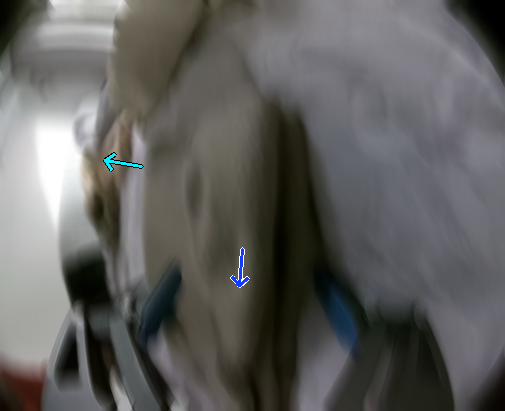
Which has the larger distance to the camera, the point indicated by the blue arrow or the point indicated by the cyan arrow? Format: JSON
{"value": "point indicated by the cyan arrow"}
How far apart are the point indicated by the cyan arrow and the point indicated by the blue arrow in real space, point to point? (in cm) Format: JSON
{"value_cm": 78.4}
